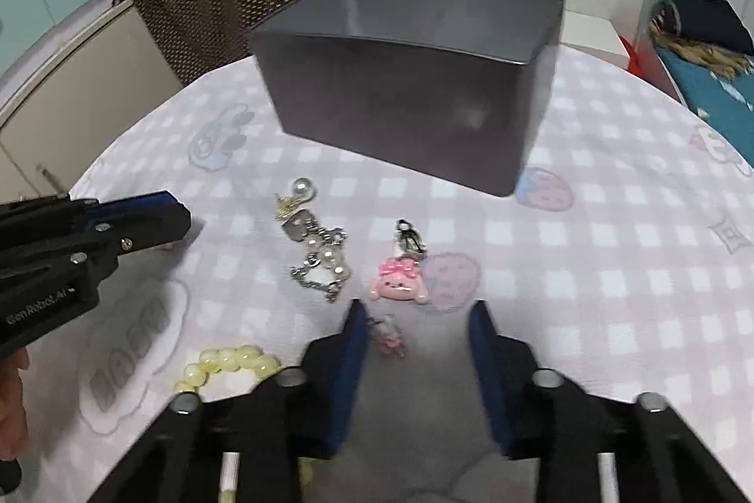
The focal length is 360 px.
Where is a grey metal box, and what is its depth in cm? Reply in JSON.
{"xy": [432, 75], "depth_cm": 12.7}
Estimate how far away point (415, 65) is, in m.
0.127
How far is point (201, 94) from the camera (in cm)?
24.9
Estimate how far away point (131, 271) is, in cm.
15.2
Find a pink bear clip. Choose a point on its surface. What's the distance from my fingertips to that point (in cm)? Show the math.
Where the fingertips would meet: pixel (419, 320), depth ≈ 12.9 cm
Pink bear clip: pixel (399, 282), depth ≈ 13.6 cm
Forward = object depth − fingertip depth = 13.6 − 12.9 = 0.7 cm
Right of the fingertips ≈ -0.8 cm
Down from the fingertips ≈ -1.3 cm
Total distance = √(forward² + right² + down²) = √(0.7² + (-0.8)² + (-1.3)²) = 1.7 cm
